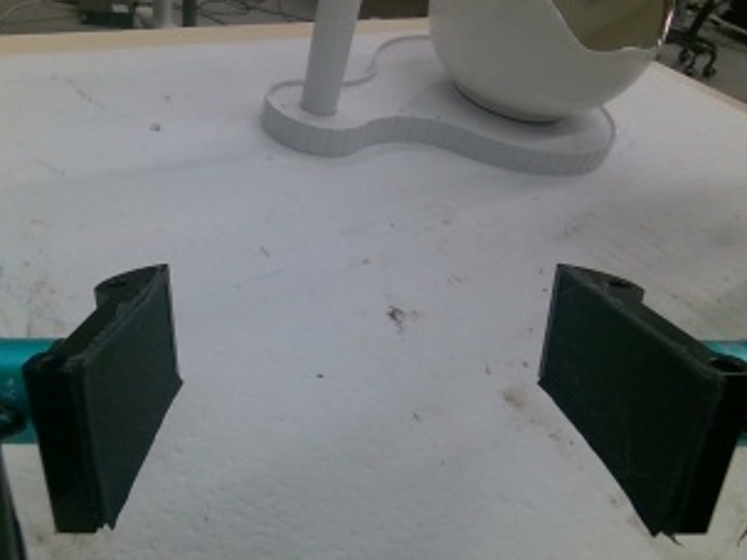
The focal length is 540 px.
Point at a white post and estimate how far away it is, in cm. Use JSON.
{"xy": [326, 75], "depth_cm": 27.3}
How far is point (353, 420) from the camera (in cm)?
17.0
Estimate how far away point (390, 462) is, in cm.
16.2
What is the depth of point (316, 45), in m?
0.267
